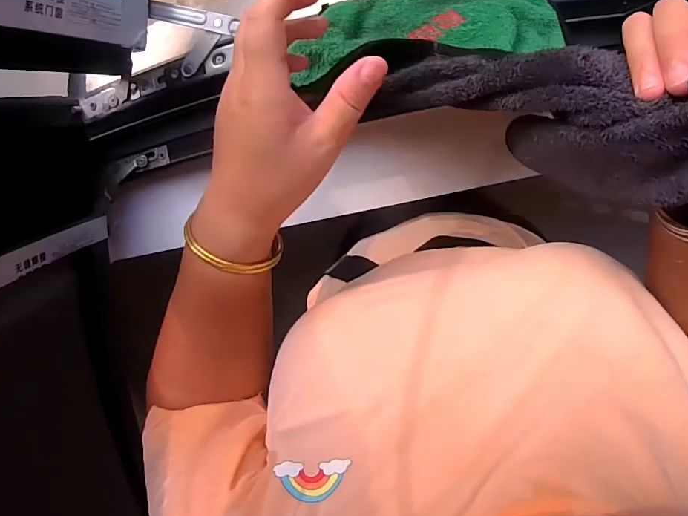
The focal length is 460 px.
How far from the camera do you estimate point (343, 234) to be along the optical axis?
0.700 metres

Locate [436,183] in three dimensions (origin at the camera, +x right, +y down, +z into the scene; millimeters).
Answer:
(97, -78, 466)

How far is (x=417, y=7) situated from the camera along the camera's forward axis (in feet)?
1.171

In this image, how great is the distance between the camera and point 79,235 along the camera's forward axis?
0.429m

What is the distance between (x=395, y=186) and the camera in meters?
0.472

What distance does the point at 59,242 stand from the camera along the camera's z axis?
15.82 inches

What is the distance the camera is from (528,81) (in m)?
0.200

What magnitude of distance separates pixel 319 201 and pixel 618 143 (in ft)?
1.144

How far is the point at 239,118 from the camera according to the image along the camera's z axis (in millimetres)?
227

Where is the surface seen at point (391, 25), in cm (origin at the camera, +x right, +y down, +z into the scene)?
(3.8, -20.2, 36.0)

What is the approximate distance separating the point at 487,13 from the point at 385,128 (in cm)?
21.0

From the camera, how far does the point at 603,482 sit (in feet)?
0.538

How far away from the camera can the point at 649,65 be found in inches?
5.65

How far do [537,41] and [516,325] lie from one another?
0.246 meters

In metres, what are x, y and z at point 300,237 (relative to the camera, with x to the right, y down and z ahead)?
(-0.065, -0.030, 0.682)

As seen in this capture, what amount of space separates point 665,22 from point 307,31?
0.209 metres

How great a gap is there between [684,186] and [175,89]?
1.434 feet
